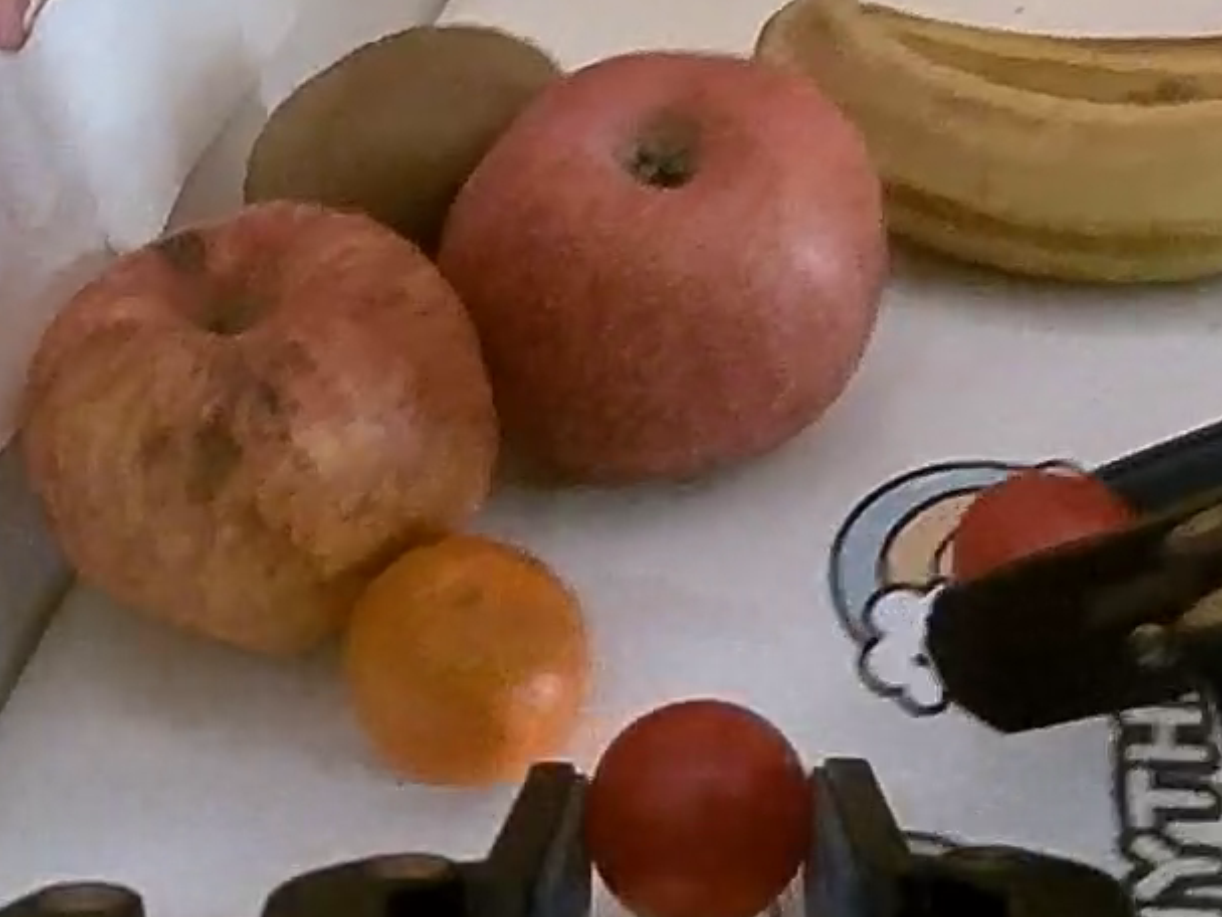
Input: What horizontal direction, left or right, takes the small red tomato at (702,791) to the small orange fruit at (467,656) in this picture?
Output: left
Input: Looking through the camera, how would the small orange fruit at (467,656) have to move, left/right, up/down and forward/back, to end up at the apple at (668,248)?
Output: right by 2.5 cm, up by 5.5 cm and forward by 2.7 cm
Input: The apple is the goal: which vertical direction on screen gets the small red tomato at (702,791) there?
Output: up
Input: Does the small orange fruit at (467,656) measure under 5 cm across?
Output: yes
Input: Camera-relative depth: does the small red tomato at (702,791) move closer or farther to get to the apple?
Output: farther
